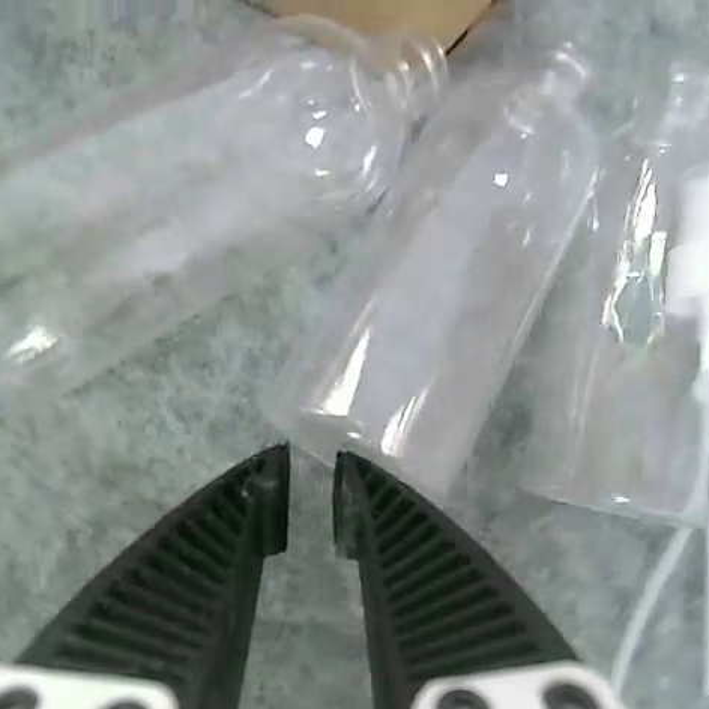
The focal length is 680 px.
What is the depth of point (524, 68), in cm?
18.7
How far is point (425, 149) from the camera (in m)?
0.17
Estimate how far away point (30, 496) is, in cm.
14.0
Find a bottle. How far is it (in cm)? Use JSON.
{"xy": [57, 251], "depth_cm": 14.6}
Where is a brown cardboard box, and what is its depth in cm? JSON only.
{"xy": [445, 21], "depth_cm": 17.2}
